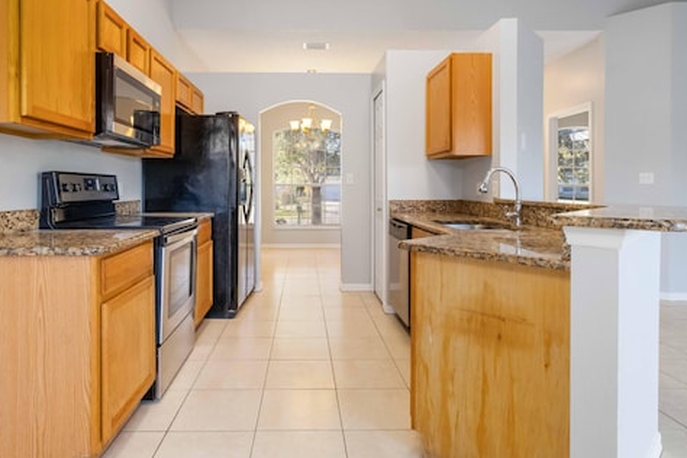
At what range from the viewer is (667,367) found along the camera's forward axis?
294 cm

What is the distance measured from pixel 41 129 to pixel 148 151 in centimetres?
136

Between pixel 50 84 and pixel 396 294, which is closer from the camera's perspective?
pixel 50 84

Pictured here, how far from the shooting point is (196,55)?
5301 millimetres

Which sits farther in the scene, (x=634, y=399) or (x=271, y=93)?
(x=271, y=93)

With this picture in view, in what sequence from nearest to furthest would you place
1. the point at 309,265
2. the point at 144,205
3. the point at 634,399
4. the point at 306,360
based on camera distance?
the point at 634,399 < the point at 306,360 < the point at 144,205 < the point at 309,265

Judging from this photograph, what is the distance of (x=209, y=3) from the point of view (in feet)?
14.4

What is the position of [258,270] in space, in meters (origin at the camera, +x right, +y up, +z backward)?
(-0.95, -0.45, -4.86)

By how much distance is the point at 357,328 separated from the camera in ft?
11.6

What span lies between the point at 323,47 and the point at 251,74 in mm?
955

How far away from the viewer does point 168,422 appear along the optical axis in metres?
2.07

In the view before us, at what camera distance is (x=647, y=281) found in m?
1.64

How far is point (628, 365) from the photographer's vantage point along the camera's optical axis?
1437mm

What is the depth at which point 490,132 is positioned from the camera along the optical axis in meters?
3.38

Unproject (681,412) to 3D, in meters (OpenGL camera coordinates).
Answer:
(1.63, -0.88, -2.38)

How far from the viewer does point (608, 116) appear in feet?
15.6

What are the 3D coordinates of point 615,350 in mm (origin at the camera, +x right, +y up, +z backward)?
(759, -337, -1351)

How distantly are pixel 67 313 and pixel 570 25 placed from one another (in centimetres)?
526

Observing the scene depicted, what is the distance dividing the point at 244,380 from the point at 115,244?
125cm

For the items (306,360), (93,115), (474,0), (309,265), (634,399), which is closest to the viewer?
(634,399)

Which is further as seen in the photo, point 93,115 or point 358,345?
point 358,345

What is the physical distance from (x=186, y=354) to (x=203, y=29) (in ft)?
11.1

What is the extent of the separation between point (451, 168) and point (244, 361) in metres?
2.47
